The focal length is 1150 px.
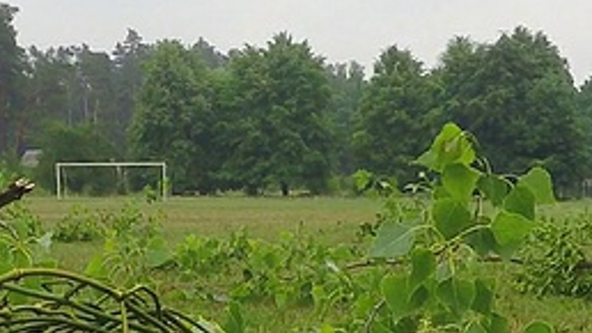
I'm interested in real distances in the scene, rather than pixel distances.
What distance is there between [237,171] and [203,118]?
441 cm

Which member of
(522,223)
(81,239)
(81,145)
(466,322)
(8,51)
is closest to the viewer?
(522,223)

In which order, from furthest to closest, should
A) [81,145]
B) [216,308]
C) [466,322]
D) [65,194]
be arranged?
[81,145], [65,194], [216,308], [466,322]

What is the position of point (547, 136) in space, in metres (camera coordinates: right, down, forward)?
(14.11, -1.62, 67.18)

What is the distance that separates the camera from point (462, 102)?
222 ft

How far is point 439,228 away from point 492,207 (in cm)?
12

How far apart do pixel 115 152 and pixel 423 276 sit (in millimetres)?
70004

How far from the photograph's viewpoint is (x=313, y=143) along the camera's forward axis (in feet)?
229

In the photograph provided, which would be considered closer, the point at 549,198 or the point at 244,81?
the point at 549,198

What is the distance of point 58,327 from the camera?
1633 millimetres

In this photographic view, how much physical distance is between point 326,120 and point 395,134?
4.89m

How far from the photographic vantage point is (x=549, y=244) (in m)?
7.55

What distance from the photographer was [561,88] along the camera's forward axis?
68.5 m

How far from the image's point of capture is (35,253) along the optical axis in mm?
2068

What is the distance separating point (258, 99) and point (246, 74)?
2.26m

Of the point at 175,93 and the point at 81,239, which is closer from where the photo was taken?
the point at 81,239

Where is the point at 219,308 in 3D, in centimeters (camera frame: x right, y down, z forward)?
(-42, 78, 623)

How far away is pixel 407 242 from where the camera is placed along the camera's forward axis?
4.46ft

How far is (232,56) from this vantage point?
76.0 meters

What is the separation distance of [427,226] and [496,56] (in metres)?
68.1

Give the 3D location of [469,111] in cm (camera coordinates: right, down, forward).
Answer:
(975, -308, 6706)

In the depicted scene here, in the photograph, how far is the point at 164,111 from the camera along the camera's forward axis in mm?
69125

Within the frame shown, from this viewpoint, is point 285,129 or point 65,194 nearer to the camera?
point 65,194
